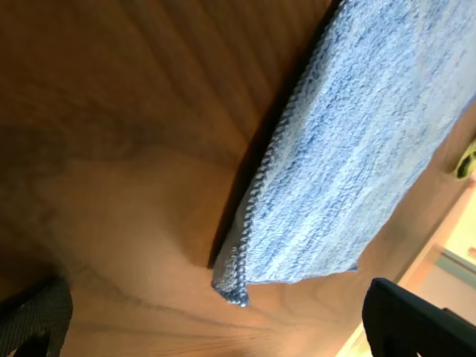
To line the hand up with the cloth at column 411, row 55, how far left or right, and how far up or down?
=> 0.114 m to the right, 0.056 m up
Checking: how far is the cloth at column 411, row 55 from my camera right now?
=> approx. 0.183 m
